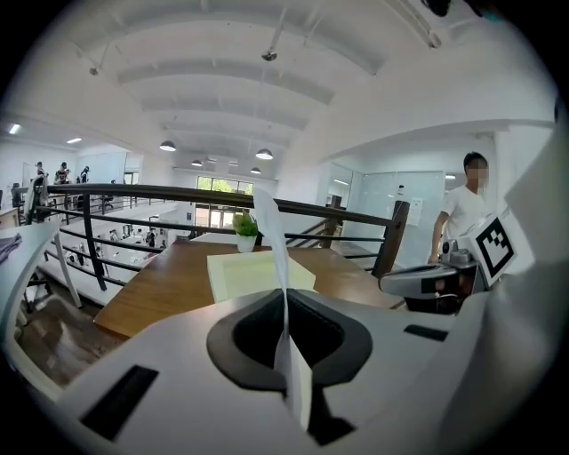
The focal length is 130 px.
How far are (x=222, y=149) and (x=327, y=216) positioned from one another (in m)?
5.858

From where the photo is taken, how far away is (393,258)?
4.742ft

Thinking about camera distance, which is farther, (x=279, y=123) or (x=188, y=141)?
(x=188, y=141)

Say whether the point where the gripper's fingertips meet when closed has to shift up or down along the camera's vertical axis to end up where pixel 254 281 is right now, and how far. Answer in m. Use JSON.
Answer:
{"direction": "down", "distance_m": 0.141}

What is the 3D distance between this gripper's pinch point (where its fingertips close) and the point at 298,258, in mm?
613

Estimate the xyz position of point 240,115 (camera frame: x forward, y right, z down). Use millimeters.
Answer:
(3158, -1261, -3222)

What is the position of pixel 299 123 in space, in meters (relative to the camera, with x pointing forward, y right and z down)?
(3.534, 0.470, -3.124)

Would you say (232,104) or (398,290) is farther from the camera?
(232,104)

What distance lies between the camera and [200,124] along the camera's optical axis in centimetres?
335.1

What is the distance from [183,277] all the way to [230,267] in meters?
0.170

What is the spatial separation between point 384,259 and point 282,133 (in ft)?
15.164

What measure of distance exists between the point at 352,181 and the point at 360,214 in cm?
363.7

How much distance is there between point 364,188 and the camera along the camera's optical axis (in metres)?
4.021

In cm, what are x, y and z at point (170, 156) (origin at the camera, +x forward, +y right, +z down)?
(434.5, -485.4, -294.1)

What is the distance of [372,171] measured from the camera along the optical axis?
370.6cm

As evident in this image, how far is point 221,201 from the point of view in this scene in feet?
2.332

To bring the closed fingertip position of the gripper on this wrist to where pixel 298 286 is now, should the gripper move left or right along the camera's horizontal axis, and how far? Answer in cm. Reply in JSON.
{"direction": "right", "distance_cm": 4.2}

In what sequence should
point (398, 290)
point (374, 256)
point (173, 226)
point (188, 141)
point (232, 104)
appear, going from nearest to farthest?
point (398, 290) < point (173, 226) < point (374, 256) < point (232, 104) < point (188, 141)

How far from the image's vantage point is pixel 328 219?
2.770m

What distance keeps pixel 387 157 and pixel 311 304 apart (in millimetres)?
4549

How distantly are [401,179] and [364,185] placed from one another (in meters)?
1.247

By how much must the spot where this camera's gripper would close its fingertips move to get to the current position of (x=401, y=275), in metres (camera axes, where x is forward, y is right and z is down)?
(0.030, 0.150, 0.013)

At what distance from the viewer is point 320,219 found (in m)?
2.767

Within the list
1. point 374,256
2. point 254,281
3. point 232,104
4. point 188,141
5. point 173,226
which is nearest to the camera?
point 254,281

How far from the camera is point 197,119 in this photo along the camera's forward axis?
10.099 ft

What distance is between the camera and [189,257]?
50.8 cm

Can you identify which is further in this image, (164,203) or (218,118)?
(164,203)
